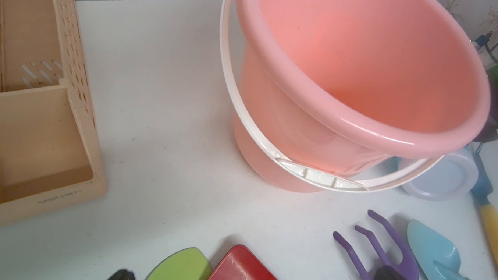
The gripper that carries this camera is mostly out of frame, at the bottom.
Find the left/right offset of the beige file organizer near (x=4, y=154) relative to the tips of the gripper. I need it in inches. 9.4 to the left
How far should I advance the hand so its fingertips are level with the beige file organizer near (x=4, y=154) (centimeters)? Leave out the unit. 14.0
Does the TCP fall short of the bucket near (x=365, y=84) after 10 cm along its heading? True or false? true
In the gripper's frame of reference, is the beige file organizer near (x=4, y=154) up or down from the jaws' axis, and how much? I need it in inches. 1.2 down
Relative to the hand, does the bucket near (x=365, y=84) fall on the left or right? right
